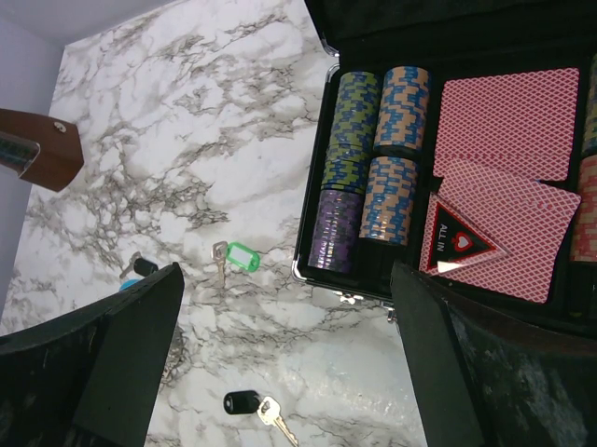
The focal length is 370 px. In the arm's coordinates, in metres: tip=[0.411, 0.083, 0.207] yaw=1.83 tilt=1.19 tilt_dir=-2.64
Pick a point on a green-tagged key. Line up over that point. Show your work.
Green-tagged key: pixel (239, 255)
Where the gripper would land: (412, 295)
Offset right in the image ≈ -0.187 m
Offset up in the image ≈ 0.053 m
Image right, in the arm's axes = (cos(yaw), sin(yaw)) = (cos(1.83), sin(1.83)) = (-0.256, 0.967)
Image up, in the arm's axes = (-sin(yaw), cos(yaw)) = (-0.967, -0.256)
Move = offset right × image right + offset up × image up = -0.187 × (-0.256, 0.967) + 0.053 × (-0.967, -0.256) = (-0.003, -0.194) m
Target = tip + move = (0.411, 0.083) + (-0.003, -0.194) = (0.408, -0.111) m
Distance to move = √((-0.003)² + (-0.194)²) = 0.194 m
Lined up before moving (within 0.02 m)? 0.194 ≥ 0.02, so no
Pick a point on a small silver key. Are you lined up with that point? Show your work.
Small silver key: pixel (135, 256)
Where the gripper would land: (412, 295)
Offset right in the image ≈ -0.379 m
Offset up in the image ≈ 0.069 m
Image right, in the arm's axes = (cos(yaw), sin(yaw)) = (cos(1.83), sin(1.83)) = (-0.256, 0.967)
Image up, in the arm's axes = (-sin(yaw), cos(yaw)) = (-0.967, -0.256)
Move = offset right × image right + offset up × image up = -0.379 × (-0.256, 0.967) + 0.069 × (-0.967, -0.256) = (0.030, -0.384) m
Target = tip + move = (0.411, 0.083) + (0.030, -0.384) = (0.441, -0.301) m
Distance to move = √(0.030² + (-0.384)²) = 0.385 m
Lined up (within 0.02 m)? 0.385 ≥ 0.02, so no
